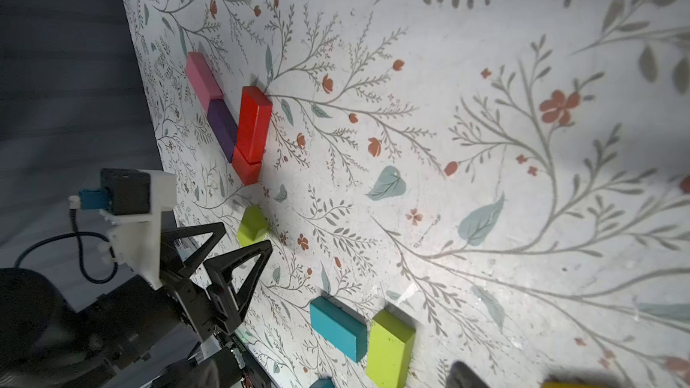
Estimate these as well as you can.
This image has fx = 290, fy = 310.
The purple brick at 220,118 lies ahead of the gripper tips, along the gripper axis, by 0.256 metres.
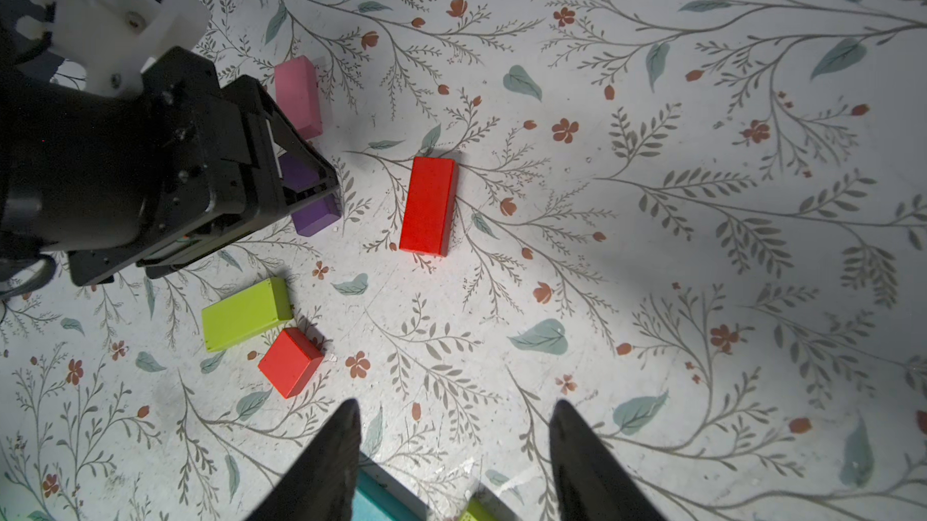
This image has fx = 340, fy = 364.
The pink block at 295,76 lies ahead of the gripper tips, along the gripper axis, by 0.226 metres.
